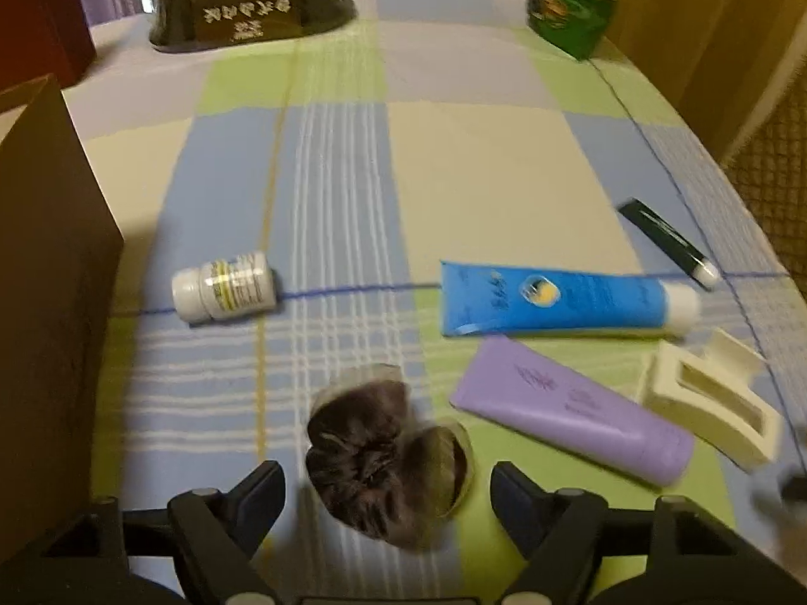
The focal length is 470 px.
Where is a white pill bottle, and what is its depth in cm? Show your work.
Pixel: (223, 284)
Opposite edges: (217, 261), (230, 320)
Apparent span = sqrt((230 - 217)^2 + (320 - 261)^2) = 60 px
True span: about 2.8 cm
Distance = focal length * true span / apparent span = 470 * 2.8 / 60 = 21.9 cm
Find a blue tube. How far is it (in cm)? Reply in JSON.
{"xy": [564, 298], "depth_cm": 22.2}
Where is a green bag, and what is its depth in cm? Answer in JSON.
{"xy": [575, 8], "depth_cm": 34.4}
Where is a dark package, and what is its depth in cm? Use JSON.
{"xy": [250, 1], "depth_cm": 32.9}
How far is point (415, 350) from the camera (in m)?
0.220
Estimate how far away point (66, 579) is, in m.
0.055
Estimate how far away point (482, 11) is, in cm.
43.0
